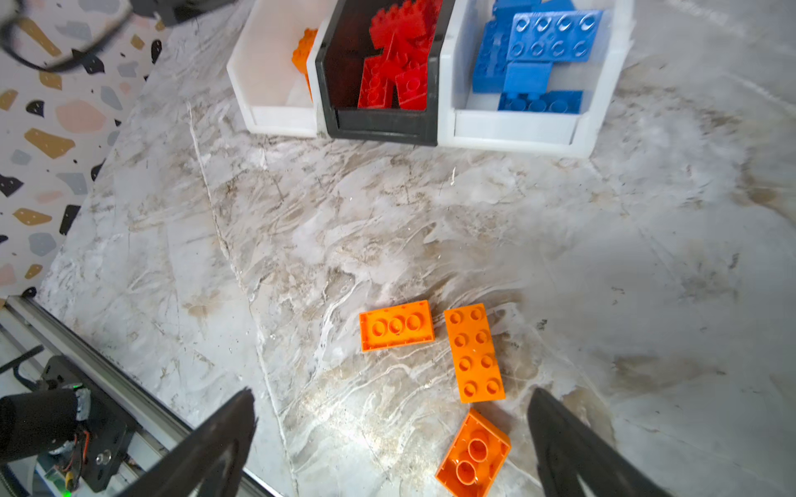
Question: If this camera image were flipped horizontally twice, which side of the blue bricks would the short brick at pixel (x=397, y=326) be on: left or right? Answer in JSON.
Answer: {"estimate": "left"}

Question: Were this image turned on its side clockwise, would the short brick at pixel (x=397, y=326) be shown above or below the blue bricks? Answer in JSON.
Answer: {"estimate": "above"}

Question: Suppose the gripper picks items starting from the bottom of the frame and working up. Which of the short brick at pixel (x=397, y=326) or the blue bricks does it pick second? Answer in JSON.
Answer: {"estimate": "the blue bricks"}

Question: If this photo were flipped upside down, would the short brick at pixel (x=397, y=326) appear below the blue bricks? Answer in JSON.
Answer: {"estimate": "no"}

